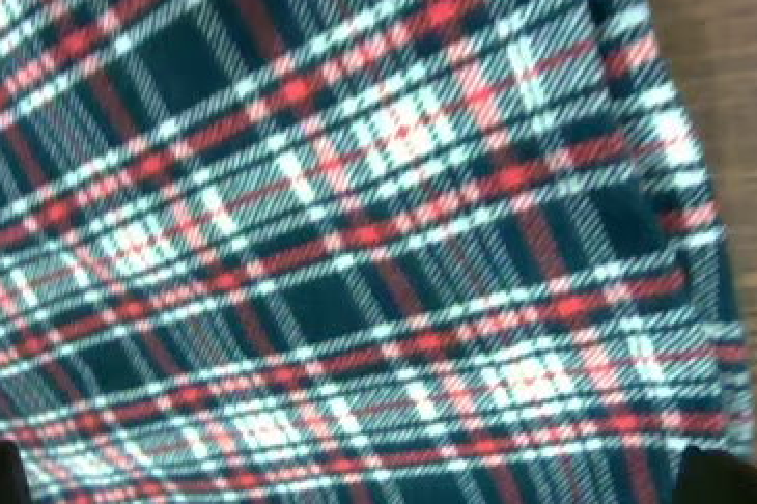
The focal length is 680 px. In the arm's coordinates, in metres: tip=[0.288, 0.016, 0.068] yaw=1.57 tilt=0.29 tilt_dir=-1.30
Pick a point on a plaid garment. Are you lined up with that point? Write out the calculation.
Plaid garment: pixel (214, 200)
Where the gripper would land: (459, 225)
Error right in the picture ≈ -0.066 m
Error up in the picture ≈ -0.003 m
Picture right, in the arm's axes = (cos(yaw), sin(yaw)) = (cos(1.57), sin(1.57)) = (0.001, 1.000)
Picture up, in the arm's axes = (-sin(yaw), cos(yaw)) = (-1.000, 0.001)
Move = error right * picture right + error up * picture up = -0.066 * (0.001, 1.000) + (-0.003) * (-1.000, 0.001) = (0.003, -0.066) m
New position = tip + move = (0.288, 0.016) + (0.003, -0.066) = (0.291, -0.050) m
Distance to move = sqrt(0.003^2 + (-0.066)^2) = 0.066 m
Lined up (within 0.02 m)? 0.066 >= 0.02, so no
